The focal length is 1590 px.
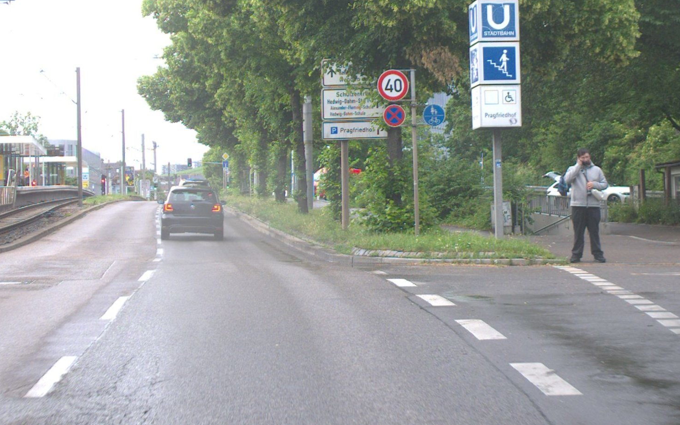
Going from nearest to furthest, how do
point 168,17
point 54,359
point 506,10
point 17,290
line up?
point 54,359, point 17,290, point 506,10, point 168,17

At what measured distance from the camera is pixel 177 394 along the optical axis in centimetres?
1056

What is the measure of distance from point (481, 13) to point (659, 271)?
10.6m

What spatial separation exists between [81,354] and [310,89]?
4182 centimetres

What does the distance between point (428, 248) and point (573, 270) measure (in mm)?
4177

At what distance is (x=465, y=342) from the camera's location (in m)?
13.7

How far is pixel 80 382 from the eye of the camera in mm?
11178

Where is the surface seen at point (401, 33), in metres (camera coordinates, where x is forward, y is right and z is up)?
(32.48, 1.25, 3.63)

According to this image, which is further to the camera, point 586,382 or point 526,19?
point 526,19

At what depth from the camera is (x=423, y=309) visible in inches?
656

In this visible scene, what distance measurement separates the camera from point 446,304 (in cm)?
1675

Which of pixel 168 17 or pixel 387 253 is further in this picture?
pixel 168 17

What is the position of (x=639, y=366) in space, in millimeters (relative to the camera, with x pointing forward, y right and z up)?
(12037, 2254, -1154)

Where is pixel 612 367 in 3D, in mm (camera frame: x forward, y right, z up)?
(12021, 2046, -1156)

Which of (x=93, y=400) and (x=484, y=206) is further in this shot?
(x=484, y=206)

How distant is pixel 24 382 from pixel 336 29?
22.2 m

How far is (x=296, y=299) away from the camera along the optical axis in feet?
57.6

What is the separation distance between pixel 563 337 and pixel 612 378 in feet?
6.84

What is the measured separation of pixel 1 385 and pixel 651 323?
6.49m

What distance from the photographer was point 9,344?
13.5 meters

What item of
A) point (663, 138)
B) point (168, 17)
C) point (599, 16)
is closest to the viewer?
point (599, 16)

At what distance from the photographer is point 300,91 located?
54545 mm

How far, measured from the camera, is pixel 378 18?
30623mm
